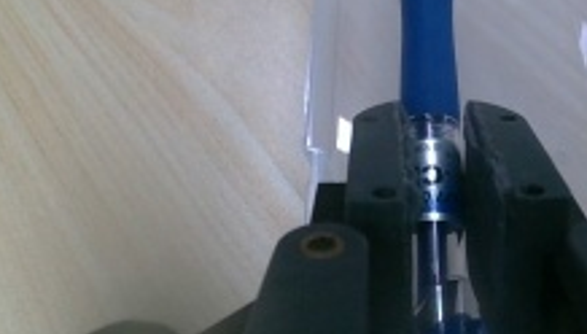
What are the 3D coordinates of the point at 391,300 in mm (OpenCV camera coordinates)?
(13, 17, 75)

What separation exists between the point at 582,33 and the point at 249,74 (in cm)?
8.4

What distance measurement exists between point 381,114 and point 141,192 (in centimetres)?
6.8

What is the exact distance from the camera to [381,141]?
0.285ft

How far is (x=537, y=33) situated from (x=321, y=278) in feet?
0.340

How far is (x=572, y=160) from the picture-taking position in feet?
0.403

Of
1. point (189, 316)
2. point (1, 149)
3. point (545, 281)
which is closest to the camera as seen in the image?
point (545, 281)

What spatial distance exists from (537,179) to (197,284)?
0.078m

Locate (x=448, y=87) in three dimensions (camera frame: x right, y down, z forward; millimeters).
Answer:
(26, -13, 95)

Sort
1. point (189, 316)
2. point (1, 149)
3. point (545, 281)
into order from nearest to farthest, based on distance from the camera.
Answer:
point (545, 281), point (189, 316), point (1, 149)

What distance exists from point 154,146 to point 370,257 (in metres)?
0.083

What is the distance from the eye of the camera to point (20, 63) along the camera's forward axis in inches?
6.43

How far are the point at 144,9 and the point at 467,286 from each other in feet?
0.394

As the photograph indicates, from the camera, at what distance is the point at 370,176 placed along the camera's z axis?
0.079 metres

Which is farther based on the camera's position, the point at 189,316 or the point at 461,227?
the point at 189,316

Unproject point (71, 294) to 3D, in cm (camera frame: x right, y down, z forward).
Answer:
(-4.5, 2.6, 13.3)

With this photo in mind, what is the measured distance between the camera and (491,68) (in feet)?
0.446

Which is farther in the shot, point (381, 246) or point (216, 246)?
point (216, 246)

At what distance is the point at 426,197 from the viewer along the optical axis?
88 millimetres

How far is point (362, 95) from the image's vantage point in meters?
0.140

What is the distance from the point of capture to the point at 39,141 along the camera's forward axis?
151mm

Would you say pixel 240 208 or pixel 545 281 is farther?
pixel 240 208

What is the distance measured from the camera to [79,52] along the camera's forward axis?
16.1cm
